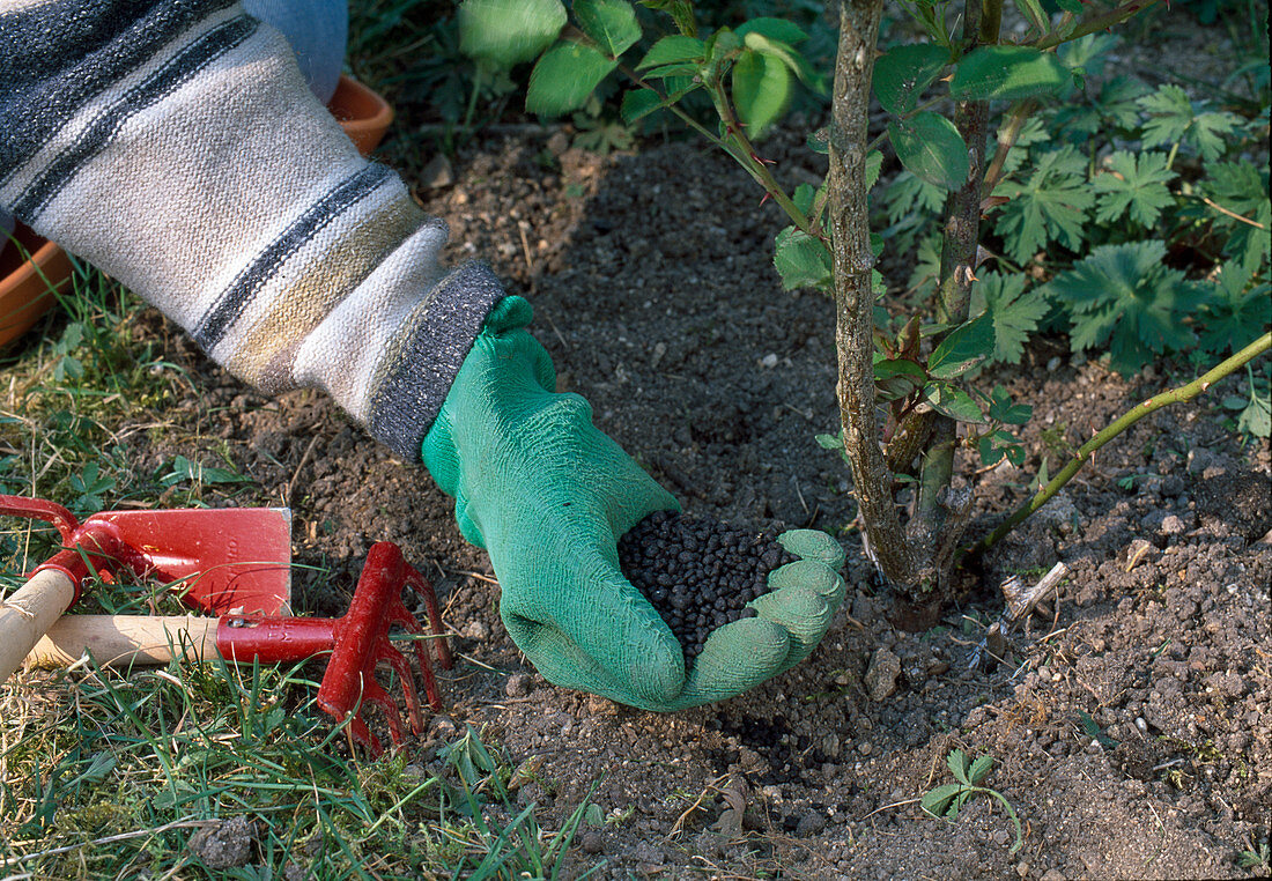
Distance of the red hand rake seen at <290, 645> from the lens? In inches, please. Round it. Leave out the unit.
22
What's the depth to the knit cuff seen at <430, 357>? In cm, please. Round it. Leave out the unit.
59
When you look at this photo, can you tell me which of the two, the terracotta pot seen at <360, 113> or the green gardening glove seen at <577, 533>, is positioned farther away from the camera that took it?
terracotta pot
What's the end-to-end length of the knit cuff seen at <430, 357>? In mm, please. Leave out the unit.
89
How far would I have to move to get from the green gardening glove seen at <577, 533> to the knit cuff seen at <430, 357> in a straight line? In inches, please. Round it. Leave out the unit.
5
